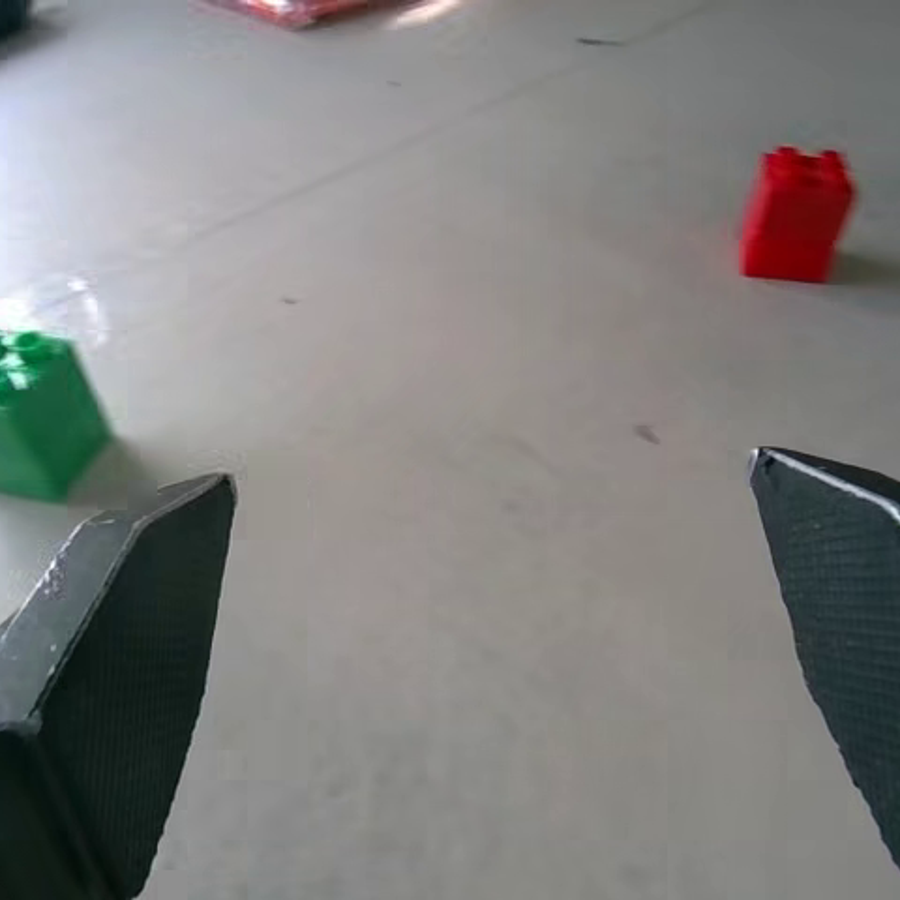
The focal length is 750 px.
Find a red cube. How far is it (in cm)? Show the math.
Position in the image: (799, 205)
Endpoints: (778, 278), (814, 156)
Size in the image = √((814 − 778)² + (278 − 156)²) = 127 px
Actual size ≈ 4.4 cm
Depth = focal length × actual size / size in the image = 750 × 4.4 / 127 = 26.0 cm
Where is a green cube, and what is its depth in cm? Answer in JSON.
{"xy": [12, 411], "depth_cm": 19.3}
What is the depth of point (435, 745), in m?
0.153
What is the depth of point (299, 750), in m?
0.151
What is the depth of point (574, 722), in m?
0.156
